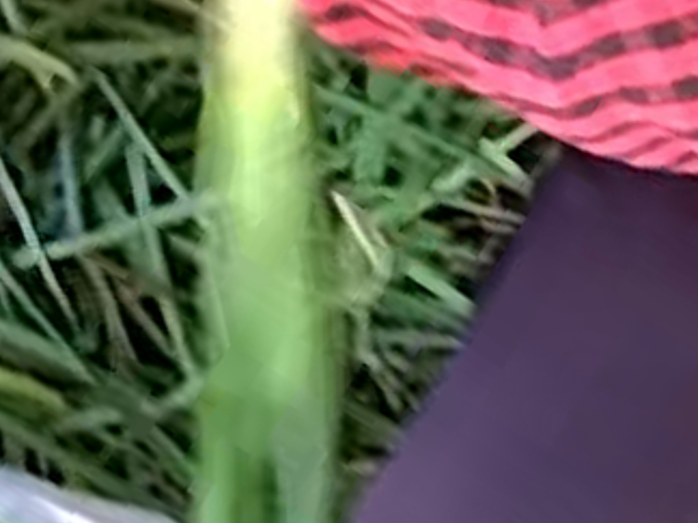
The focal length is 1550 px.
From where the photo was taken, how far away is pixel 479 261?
0.682 m

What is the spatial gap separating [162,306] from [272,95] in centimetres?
31.4

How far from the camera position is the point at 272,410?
407mm

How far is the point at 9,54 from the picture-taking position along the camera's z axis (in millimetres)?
674

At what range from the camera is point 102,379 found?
62.7 centimetres

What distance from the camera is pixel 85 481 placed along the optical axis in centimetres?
64.1

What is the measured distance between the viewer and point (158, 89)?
68.6 centimetres

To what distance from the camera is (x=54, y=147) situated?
66.6 centimetres

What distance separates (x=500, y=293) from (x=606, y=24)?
0.094 m

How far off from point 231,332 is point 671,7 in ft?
0.559

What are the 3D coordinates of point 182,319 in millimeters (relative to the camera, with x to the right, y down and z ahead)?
(-66, 23, 633)

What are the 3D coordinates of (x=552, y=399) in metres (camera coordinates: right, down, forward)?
(0.037, 0.025, 0.281)

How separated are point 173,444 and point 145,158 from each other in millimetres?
125

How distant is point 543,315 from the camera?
297mm

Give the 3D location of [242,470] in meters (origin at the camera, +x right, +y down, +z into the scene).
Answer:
(-0.028, 0.056, 0.423)

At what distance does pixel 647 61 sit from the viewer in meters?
0.254
